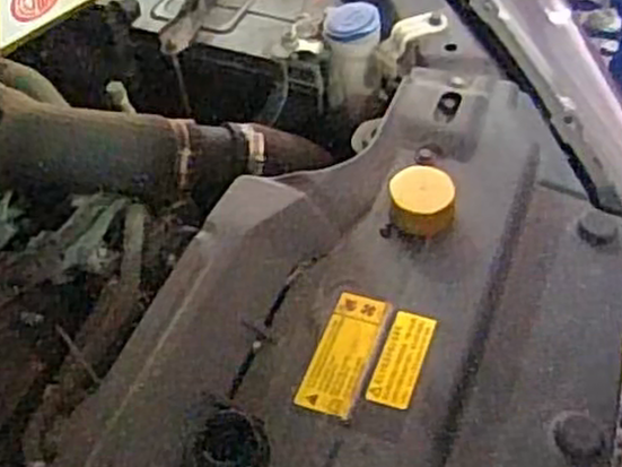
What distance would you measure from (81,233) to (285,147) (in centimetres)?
19.3

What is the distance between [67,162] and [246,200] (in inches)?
7.55

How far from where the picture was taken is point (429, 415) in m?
0.501

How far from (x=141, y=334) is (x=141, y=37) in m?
0.400

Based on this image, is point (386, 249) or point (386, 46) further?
point (386, 46)

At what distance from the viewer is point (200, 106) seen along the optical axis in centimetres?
85.2

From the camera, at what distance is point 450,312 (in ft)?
1.789

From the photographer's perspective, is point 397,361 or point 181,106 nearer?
point 397,361

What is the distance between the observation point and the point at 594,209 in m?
0.629

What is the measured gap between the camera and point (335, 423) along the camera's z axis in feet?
1.613

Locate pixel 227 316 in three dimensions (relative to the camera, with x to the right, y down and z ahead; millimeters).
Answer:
(-54, 53, 538)

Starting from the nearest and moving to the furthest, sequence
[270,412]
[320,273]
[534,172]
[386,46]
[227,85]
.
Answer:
1. [270,412]
2. [320,273]
3. [534,172]
4. [386,46]
5. [227,85]

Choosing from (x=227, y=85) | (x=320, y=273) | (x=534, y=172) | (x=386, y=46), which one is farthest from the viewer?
(x=227, y=85)

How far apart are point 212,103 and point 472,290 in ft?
1.292

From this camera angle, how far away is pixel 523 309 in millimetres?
559

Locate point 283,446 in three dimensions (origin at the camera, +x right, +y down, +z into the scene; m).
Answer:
(-0.016, 0.123, 0.479)

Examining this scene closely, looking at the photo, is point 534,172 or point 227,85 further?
point 227,85

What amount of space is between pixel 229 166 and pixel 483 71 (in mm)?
235

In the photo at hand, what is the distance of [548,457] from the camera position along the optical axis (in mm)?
497

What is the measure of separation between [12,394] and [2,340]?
0.134 ft

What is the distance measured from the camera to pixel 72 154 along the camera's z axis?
68.9cm

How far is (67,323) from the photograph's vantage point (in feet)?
2.168

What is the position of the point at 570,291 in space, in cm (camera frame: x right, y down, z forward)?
(18.4, 4.1, 57.6)
